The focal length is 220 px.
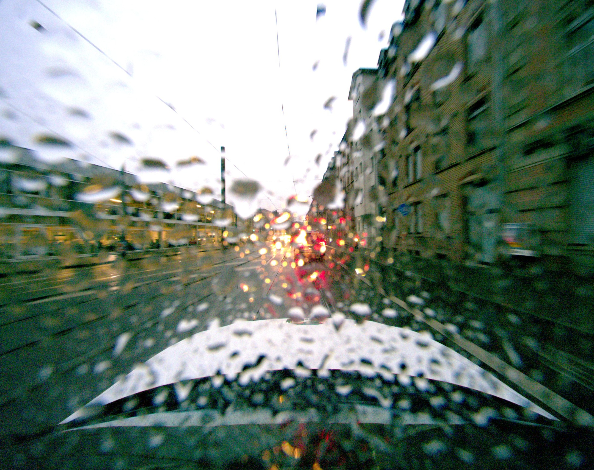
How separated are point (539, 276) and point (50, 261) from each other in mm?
25530

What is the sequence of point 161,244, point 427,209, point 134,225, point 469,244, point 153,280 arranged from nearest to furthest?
point 153,280 → point 469,244 → point 427,209 → point 134,225 → point 161,244

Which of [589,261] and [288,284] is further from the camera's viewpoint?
[288,284]

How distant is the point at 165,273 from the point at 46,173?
50.5 feet

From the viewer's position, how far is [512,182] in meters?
7.53

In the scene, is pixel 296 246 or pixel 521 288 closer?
pixel 521 288

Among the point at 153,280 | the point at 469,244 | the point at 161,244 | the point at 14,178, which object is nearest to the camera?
the point at 153,280

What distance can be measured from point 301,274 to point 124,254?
1367 centimetres

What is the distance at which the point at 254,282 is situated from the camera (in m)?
7.04

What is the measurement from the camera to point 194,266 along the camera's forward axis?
1108 centimetres

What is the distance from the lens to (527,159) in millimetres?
7014

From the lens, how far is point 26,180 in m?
17.0

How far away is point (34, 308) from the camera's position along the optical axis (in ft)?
15.9

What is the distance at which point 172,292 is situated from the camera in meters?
6.01

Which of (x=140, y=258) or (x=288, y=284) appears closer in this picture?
(x=288, y=284)

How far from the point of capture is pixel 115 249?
52.6 feet

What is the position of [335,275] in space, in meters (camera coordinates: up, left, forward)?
(-2.17, -1.81, 11.77)

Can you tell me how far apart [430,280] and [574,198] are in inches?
167

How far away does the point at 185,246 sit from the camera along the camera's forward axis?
88.7 feet

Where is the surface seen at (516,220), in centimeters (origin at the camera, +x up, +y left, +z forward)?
(45, -719, 743)

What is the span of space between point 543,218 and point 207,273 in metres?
11.4

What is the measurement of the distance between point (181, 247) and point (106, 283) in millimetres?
20207

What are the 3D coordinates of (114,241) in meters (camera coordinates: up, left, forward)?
(-0.73, 16.45, 19.63)
